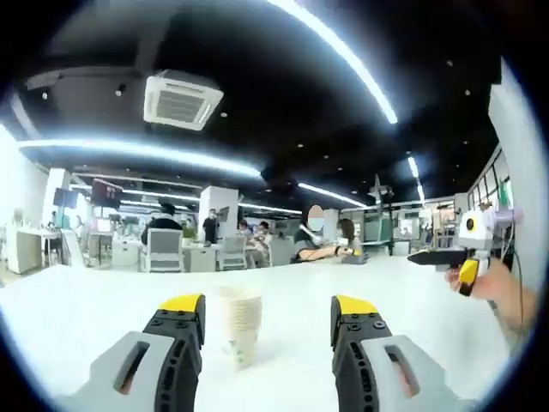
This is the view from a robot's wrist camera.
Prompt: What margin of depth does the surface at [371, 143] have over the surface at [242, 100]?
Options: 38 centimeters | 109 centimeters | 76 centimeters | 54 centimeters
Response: 76 centimeters

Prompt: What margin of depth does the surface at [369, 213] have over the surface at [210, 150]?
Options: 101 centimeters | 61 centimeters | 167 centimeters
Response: 167 centimeters

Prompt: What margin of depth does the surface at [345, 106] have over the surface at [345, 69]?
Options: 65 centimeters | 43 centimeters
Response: 65 centimeters

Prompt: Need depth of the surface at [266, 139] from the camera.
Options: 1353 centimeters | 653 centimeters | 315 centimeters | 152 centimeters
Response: 315 centimeters

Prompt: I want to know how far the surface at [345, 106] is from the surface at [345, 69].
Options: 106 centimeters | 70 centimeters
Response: 70 centimeters

